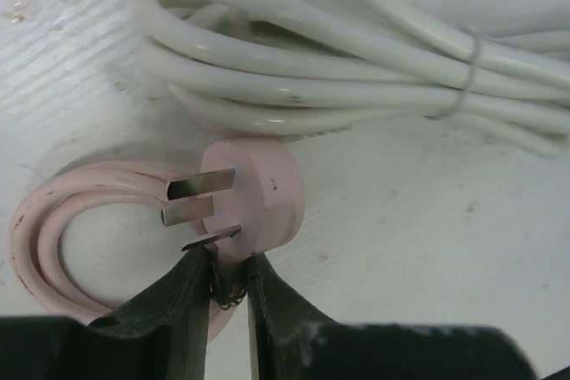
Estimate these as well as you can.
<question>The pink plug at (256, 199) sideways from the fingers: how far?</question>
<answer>10 mm right</answer>
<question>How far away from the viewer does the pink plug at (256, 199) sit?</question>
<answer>117 mm</answer>
